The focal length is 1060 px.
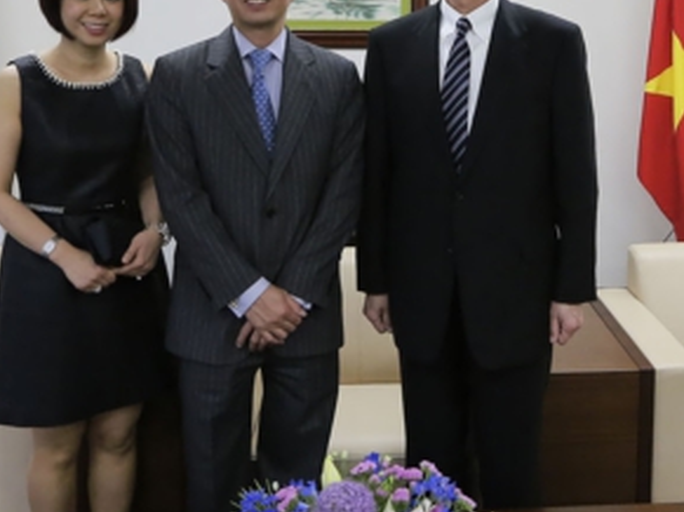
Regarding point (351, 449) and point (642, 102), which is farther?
point (642, 102)

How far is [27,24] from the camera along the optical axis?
430 cm

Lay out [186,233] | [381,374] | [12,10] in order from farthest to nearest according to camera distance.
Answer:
[12,10] > [381,374] > [186,233]

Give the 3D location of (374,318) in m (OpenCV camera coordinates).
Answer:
(0.07, 0.13, 2.25)

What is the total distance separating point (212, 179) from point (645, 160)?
2742 millimetres

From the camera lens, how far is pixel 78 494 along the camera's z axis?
253 centimetres

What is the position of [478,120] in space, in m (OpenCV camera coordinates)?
(0.26, -0.26, 2.07)

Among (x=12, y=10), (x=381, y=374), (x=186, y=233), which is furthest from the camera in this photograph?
(x=12, y=10)

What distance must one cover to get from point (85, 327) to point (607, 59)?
302 centimetres

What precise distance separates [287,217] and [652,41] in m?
2.77

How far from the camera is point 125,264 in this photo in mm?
2221

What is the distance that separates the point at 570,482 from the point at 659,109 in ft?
6.72

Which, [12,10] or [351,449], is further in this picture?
[12,10]

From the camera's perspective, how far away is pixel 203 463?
2.18 m

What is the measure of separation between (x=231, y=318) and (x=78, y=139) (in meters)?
0.49

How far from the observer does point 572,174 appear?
2100 mm

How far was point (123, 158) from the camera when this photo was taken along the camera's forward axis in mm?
2220

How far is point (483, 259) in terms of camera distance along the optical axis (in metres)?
2.10

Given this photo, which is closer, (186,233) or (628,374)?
(186,233)

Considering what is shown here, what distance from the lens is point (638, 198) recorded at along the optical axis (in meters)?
4.66

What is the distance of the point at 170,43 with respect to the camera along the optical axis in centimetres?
437

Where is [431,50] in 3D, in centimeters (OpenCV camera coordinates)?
(18, -41, 209)

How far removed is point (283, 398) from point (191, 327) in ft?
0.77
